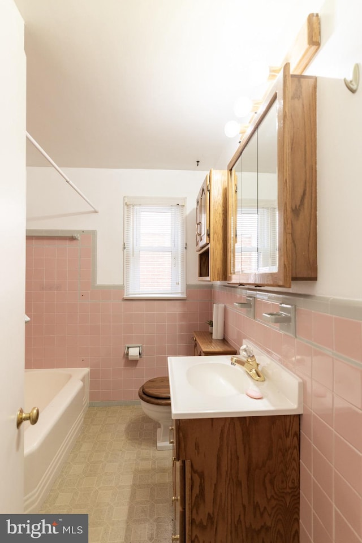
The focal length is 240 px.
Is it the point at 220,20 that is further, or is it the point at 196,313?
the point at 196,313

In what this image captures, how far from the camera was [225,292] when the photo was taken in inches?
81.3

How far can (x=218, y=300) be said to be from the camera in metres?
2.34

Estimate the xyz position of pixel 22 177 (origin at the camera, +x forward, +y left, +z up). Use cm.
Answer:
(77, 50, 30)

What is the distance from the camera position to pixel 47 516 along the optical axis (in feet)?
2.55

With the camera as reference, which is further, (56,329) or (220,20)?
(56,329)

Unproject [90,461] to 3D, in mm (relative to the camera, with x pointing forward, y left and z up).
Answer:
(1742, 649, -1357)

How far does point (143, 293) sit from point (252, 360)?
157cm

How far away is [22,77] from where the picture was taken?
2.59 ft

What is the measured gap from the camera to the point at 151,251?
8.55ft

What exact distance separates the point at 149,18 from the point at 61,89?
0.70 m

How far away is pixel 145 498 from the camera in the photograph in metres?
1.44

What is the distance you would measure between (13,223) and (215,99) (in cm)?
144

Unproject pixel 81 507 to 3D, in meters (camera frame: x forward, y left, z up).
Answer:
(1.39, 0.57, -1.34)

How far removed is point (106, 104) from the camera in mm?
1588

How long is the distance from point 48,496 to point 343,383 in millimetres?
1783

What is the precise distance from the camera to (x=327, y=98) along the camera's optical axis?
77 centimetres

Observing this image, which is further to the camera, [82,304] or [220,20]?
[82,304]

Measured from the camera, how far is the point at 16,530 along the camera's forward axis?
2.27ft

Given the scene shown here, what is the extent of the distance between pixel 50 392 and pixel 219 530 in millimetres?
2033

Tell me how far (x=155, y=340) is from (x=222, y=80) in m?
2.21
